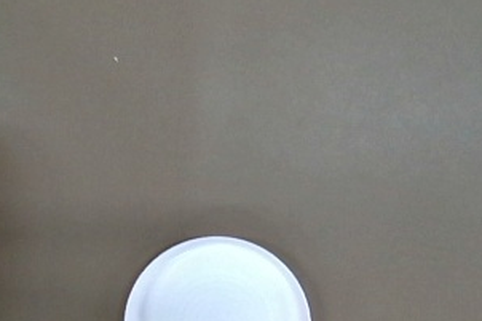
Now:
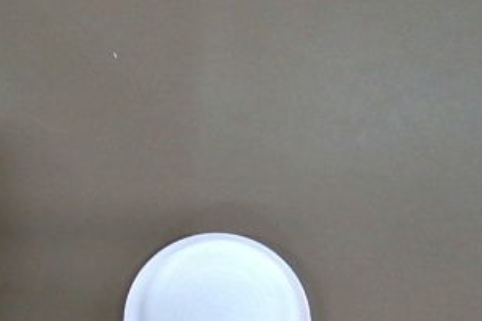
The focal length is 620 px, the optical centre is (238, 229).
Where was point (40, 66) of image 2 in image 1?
[41, 70]
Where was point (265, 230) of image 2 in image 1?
[266, 234]
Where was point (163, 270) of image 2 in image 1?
[163, 274]
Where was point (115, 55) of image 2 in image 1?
[116, 58]
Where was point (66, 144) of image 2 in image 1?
[67, 148]
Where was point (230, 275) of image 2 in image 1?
[231, 278]
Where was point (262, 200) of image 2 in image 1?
[263, 203]
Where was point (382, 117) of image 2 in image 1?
[382, 121]
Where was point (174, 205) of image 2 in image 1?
[175, 208]
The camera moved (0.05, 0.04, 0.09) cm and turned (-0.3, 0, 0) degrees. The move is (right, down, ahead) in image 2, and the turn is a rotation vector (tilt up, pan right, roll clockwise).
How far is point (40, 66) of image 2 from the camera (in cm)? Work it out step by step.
Match in image 1: (41, 70)
Lens distortion: small
Corrected for the turn = (41, 70) rotated by (0.3, 0, 0) degrees = (41, 67)
Parallax in x = 41 - 40 = 1 px, too small to triangulate
Depth by eye ≈ 60.1 cm
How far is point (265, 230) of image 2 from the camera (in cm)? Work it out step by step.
Match in image 1: (266, 234)
Lens distortion: small
Corrected for the turn = (266, 234) rotated by (0.3, 0, 0) degrees = (266, 231)
Parallax in x = 266 - 265 = 1 px, too small to triangulate
Depth by eye ≈ 61.3 cm
